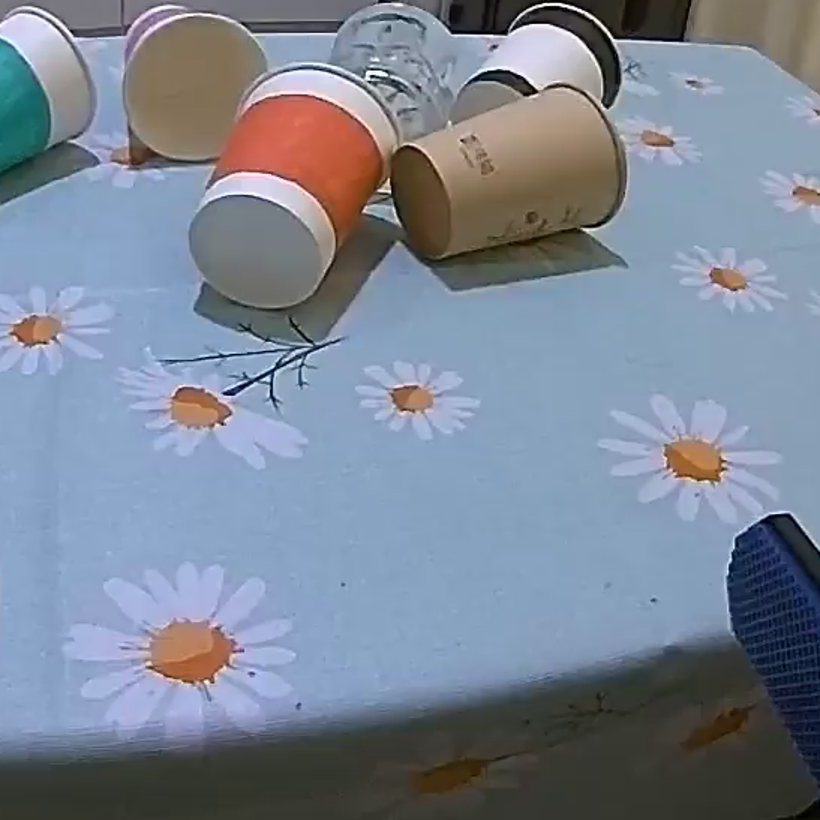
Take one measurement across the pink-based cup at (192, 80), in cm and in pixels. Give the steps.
True size ≈ 7.6 cm
Edges: (180, 162), (202, 13)
Size in pixels = sqrt((202 - 180)^2 + (162 - 13)^2) = 151 px
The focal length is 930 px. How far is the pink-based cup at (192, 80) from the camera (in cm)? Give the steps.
Depth = focal length * true size / size in pixels = 930 * 7.6 / 151 = 46.8 cm
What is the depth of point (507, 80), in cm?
45.4
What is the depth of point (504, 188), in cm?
38.2
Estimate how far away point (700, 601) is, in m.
0.256
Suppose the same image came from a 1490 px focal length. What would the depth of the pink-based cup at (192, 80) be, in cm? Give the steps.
Depth = focal length * true size / size in pixels = 1490 * 7.6 / 151 = 75.0 cm
